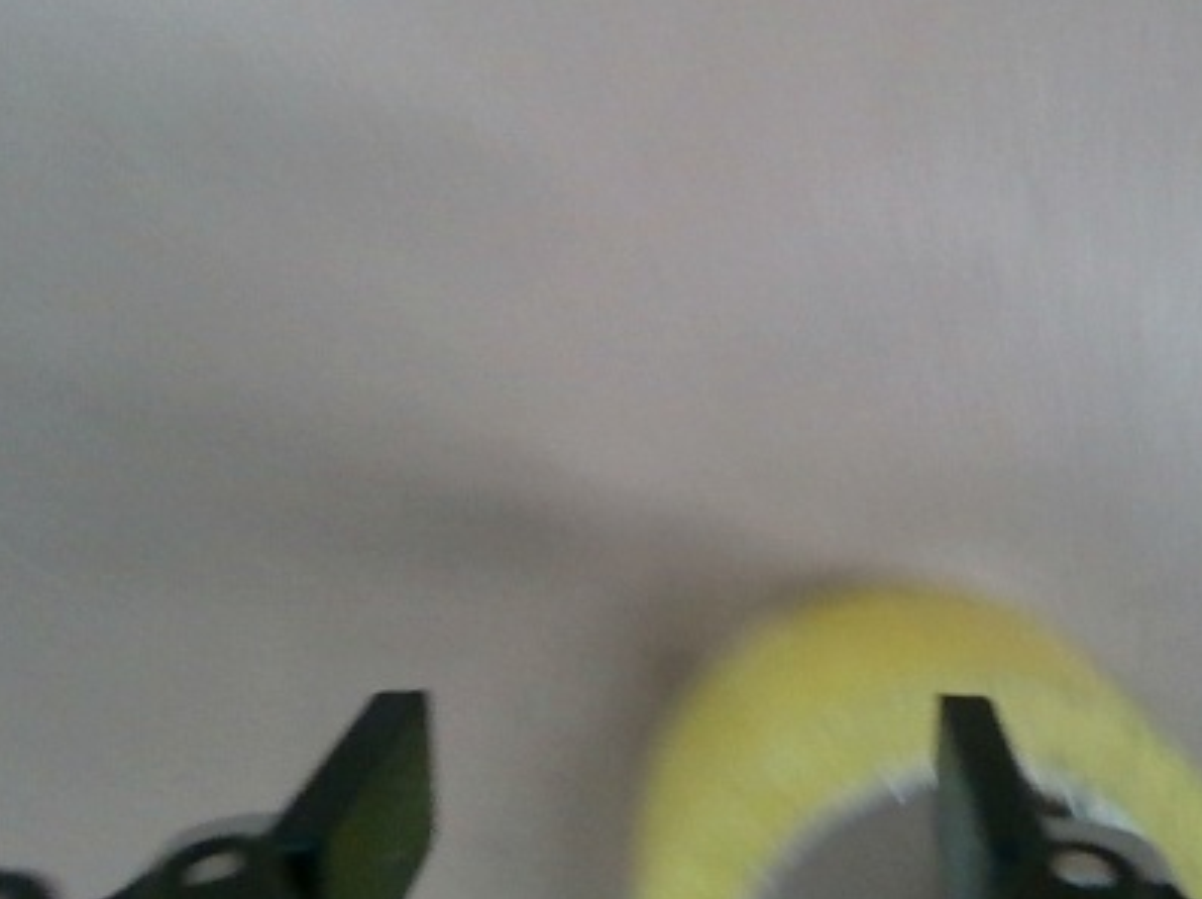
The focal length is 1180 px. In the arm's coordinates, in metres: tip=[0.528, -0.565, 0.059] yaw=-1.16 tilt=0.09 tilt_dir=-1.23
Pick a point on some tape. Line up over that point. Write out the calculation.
Tape: pixel (809, 718)
Going straight down, the gripper lands at: (672, 630)
Offset right in the image ~ 0.023 m
Offset up in the image ~ -0.006 m
Image right, in the arm's axes = (cos(yaw), sin(yaw)) = (cos(-1.16), sin(-1.16)) = (0.399, -0.917)
Image up, in the arm's axes = (-sin(yaw), cos(yaw)) = (0.917, 0.399)
Move = offset right * image right + offset up * image up = 0.023 * (0.399, -0.917) + (-0.006) * (0.917, 0.399) = (0.004, -0.023) m
New position = tip + move = (0.528, -0.565) + (0.004, -0.023) = (0.532, -0.588) m
Distance to move = sqrt(0.004**2 + (-0.023)**2) = 0.023 m
Lined up before the move (within 0.02 m)? 0.023 >= 0.02, so no
